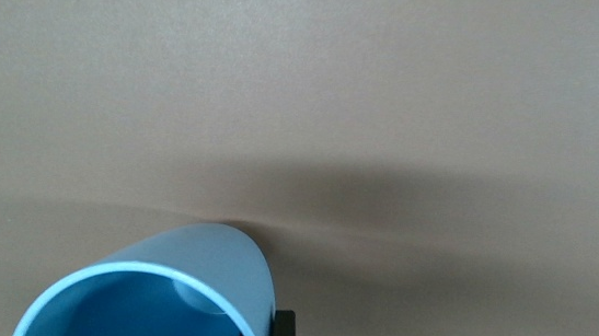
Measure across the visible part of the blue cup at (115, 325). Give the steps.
Real span ≈ 7.5 cm
Endpoints: (19, 324), (270, 327)
Apparent span = √((270 − 19)² + (327 − 324)²) = 251 px
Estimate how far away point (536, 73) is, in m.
0.21
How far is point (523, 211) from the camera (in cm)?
22.7
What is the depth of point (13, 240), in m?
0.23
